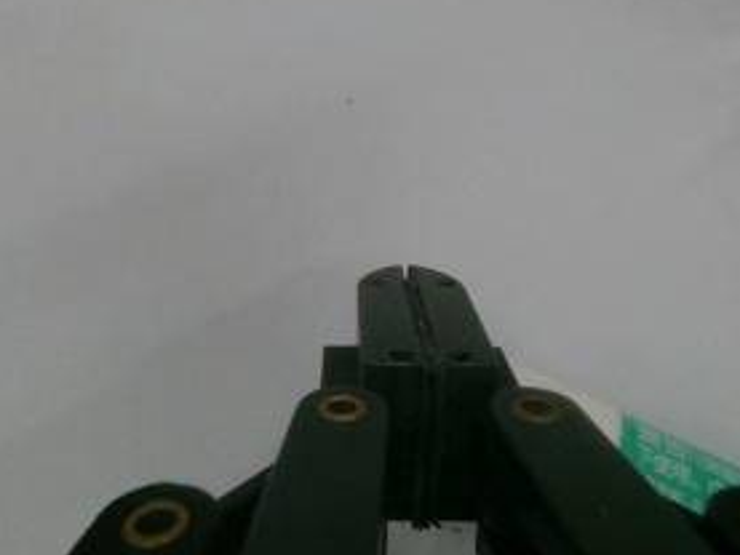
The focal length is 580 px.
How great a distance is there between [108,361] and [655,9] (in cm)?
20.3

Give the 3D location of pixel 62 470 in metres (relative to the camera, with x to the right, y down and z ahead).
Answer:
(-0.065, 0.041, 0.117)

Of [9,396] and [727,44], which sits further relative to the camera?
[727,44]

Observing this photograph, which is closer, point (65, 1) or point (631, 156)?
point (631, 156)

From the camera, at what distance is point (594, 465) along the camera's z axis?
6.2 centimetres

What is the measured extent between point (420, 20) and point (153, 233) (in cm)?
11.2

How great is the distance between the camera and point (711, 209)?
6.22 inches

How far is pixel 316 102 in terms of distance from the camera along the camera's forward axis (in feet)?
0.562

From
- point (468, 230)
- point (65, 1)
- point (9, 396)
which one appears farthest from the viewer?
point (65, 1)

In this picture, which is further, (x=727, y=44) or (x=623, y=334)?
(x=727, y=44)

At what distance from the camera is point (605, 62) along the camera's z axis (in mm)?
185

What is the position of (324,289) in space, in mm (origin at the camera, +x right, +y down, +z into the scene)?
(-11, 3, 141)

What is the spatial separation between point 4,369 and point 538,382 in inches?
4.78

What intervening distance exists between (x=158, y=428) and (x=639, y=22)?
192 mm

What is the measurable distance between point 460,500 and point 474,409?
0.013m

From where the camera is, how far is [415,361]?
7.9cm

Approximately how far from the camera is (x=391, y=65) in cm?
18.0

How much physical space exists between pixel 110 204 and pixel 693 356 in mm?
149

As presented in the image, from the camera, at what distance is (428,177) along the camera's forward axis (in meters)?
0.159

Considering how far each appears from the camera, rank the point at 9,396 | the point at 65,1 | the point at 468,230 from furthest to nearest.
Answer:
the point at 65,1 > the point at 468,230 > the point at 9,396

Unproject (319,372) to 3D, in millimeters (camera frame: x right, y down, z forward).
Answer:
(-12, 21, 131)

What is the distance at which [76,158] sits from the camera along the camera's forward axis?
6.21 inches

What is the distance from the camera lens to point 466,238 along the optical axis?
150mm
